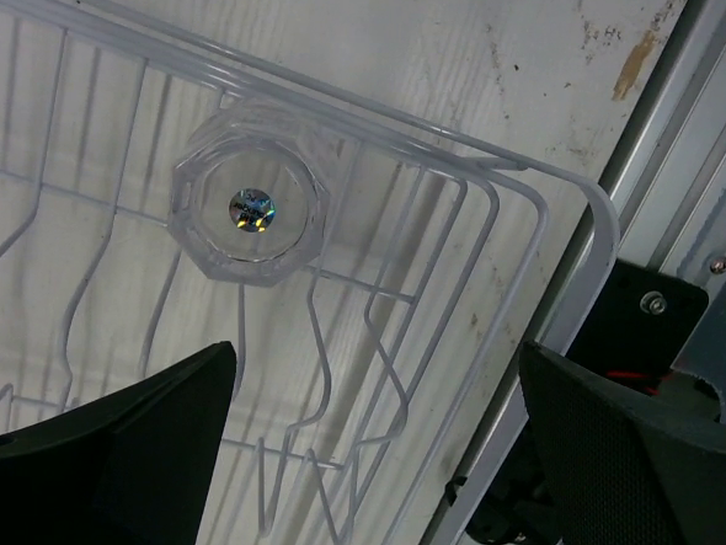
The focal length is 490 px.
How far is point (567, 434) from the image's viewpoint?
0.111 metres

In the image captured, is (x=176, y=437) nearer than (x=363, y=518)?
Yes

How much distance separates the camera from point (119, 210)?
0.232 meters

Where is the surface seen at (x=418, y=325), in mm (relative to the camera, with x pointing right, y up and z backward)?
(31, -29, -264)

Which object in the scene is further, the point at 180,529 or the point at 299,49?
the point at 299,49

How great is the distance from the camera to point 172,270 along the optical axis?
0.244 metres

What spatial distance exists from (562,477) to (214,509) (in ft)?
0.834

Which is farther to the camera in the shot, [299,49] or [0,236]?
[0,236]

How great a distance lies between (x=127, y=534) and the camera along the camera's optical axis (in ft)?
0.293

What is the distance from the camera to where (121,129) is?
22.1 cm

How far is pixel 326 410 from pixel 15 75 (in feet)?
0.716

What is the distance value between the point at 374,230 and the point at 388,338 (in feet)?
0.204

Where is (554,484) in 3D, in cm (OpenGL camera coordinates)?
(4.9, -5.4, -12.0)

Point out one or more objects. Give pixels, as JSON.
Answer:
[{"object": "faceted glass", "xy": [251, 209]}]

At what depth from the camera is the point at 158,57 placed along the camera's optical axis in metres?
0.211

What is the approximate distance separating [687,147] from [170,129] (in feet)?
0.816

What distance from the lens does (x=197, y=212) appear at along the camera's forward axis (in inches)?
5.67

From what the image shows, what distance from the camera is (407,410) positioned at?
284 millimetres
